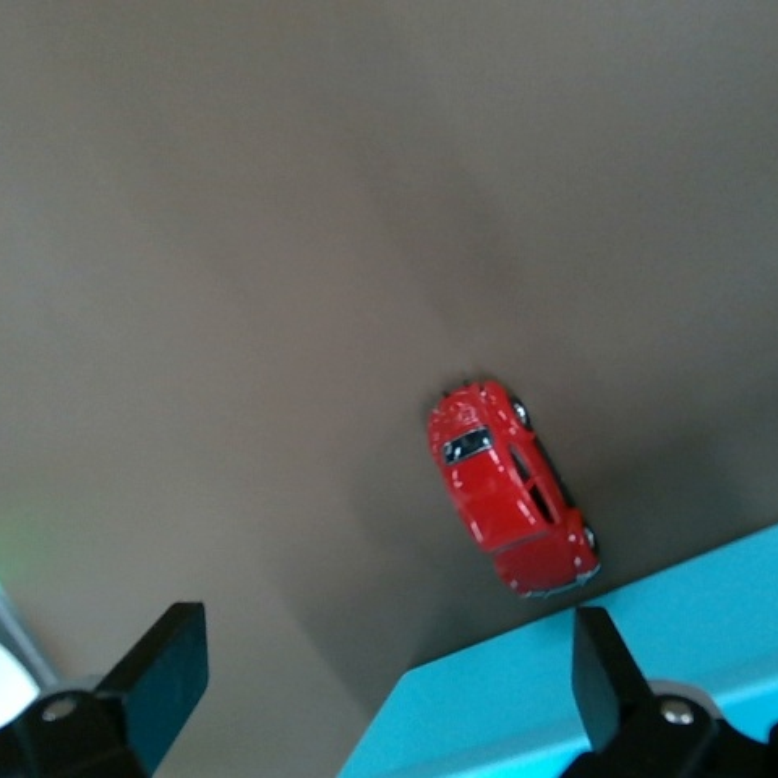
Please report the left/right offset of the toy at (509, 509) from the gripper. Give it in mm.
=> Right 41mm
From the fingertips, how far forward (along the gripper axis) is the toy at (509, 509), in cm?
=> About 9.1cm
